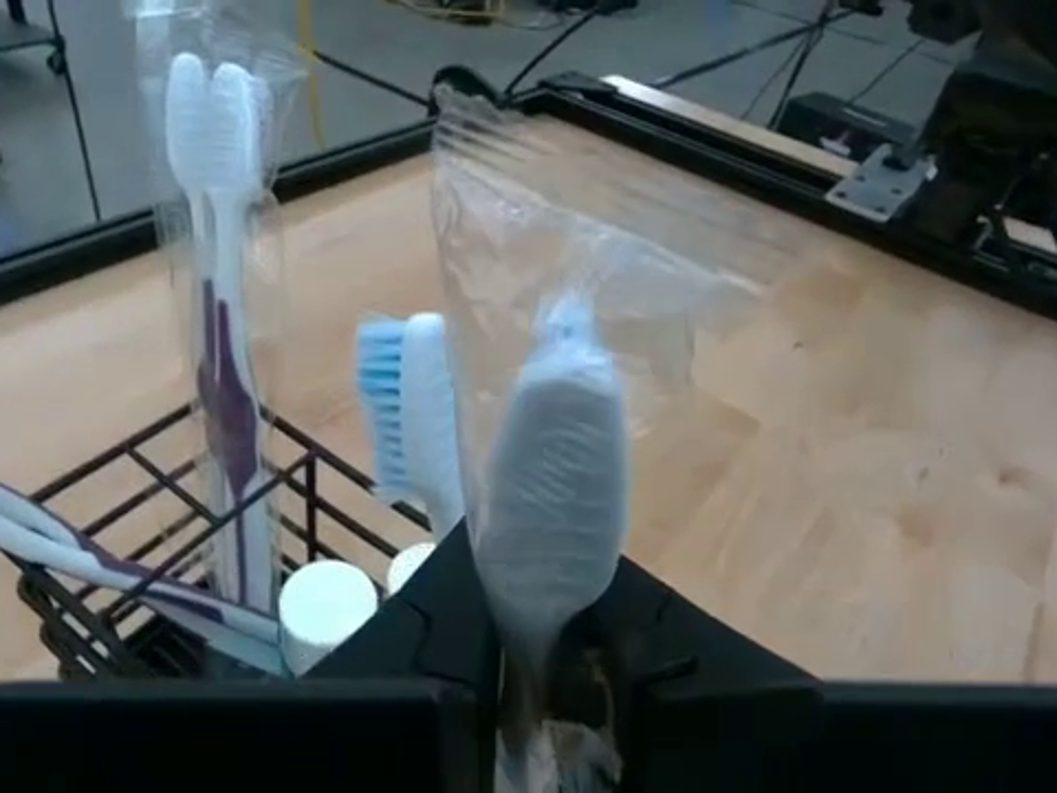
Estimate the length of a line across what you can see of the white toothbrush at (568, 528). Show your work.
Real size ≈ 1.5 cm
Edge pixels: (483, 511), (624, 539)
Size in the image = √((624 - 483)² + (539 - 511)²) = 144 px
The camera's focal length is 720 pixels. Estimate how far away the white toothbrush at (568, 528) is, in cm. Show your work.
Distance from the camera = focal length · real size / size in the image = 720 · 1.5 / 144 = 7.5 cm
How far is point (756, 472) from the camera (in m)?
0.361
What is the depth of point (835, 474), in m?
0.366
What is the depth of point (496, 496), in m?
0.075
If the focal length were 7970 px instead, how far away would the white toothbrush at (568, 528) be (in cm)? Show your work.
Distance from the camera = focal length · real size / size in the image = 7970 · 1.5 / 144 = 83.0 cm
